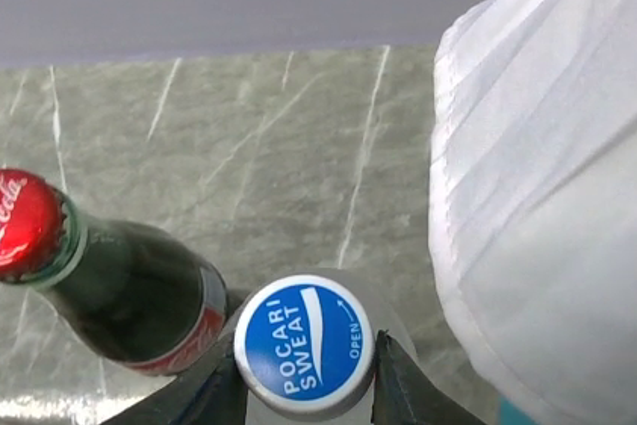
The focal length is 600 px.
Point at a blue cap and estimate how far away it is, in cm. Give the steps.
Location: (304, 336)
Endpoints: (304, 276), (304, 416)
Size in pixels = 416 - 276 = 140 px
Real size ≈ 2.9 cm
Distance = focal length · real size / size in pixels = 600 · 2.9 / 140 = 12.4 cm
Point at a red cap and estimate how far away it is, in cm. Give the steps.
Location: (5, 215)
Endpoints: (5, 170), (5, 276)
Size in pixels = 276 - 170 = 106 px
Real size ≈ 2.6 cm
Distance = focal length · real size / size in pixels = 600 · 2.6 / 106 = 14.7 cm
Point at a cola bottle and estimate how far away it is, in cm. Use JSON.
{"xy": [146, 303], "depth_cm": 20.4}
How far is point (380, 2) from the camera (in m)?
0.39
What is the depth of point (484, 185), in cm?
8.9
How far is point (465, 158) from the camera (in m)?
0.10
